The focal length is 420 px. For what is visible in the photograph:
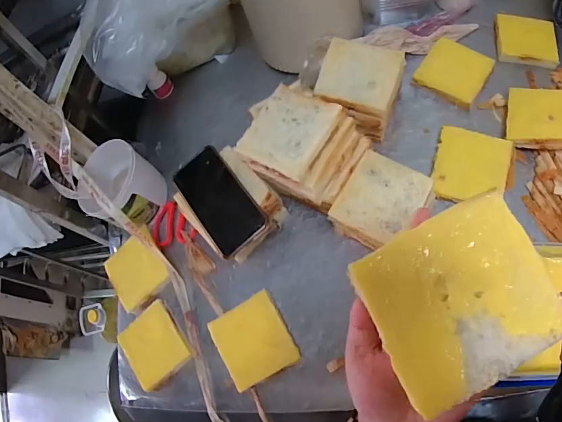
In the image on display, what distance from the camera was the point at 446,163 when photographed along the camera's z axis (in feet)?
1.863

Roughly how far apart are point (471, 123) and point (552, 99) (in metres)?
0.140

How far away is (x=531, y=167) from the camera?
549mm

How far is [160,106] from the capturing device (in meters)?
0.805

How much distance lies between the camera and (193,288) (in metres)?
0.642

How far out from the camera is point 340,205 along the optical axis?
54.4cm

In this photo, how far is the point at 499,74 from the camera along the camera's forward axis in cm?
62.6

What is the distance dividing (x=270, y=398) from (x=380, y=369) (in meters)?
0.347

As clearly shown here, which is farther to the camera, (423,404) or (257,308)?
(257,308)

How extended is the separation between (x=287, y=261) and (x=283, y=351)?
13.3 cm

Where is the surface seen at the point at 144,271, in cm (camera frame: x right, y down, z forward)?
(-22.5, 8.8, 64.7)

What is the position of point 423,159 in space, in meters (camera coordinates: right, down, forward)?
(0.208, -0.080, 0.596)

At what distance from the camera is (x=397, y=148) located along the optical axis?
0.620m

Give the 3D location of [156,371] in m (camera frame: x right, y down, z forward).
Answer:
(-0.208, 0.234, 0.600)

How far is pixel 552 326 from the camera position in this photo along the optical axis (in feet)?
0.623

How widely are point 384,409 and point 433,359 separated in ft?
0.196

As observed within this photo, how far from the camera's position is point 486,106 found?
0.601 metres

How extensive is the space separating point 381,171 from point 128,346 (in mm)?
473

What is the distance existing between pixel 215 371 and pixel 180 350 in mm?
63
